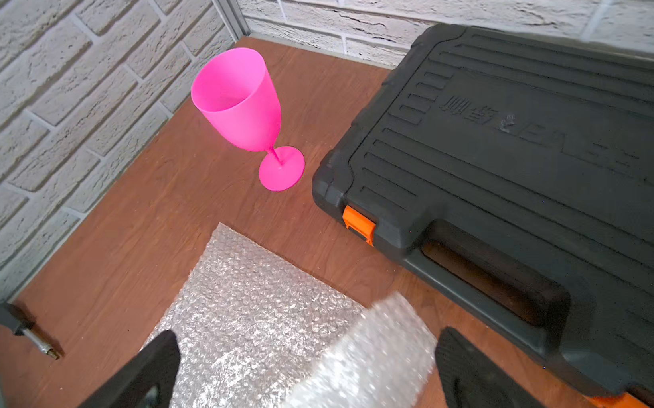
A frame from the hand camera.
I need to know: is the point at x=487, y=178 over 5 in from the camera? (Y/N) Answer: Y.
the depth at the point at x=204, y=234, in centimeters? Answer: 38.8 cm.
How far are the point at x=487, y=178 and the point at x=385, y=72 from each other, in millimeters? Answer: 269 mm.
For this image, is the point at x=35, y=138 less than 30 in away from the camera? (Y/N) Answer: Y.
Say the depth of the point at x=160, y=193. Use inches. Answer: 17.4 in.
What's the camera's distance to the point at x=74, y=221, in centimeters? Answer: 51.6 cm.
